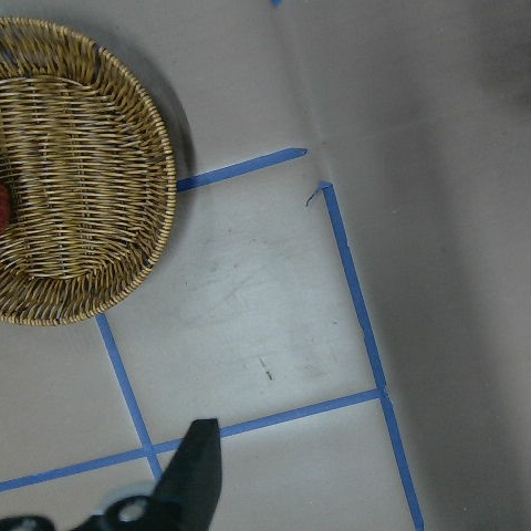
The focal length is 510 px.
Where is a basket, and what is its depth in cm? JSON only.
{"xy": [63, 124], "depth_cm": 43.8}
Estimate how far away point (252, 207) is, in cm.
45.5
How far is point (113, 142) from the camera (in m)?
0.44
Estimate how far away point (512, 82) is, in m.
0.43
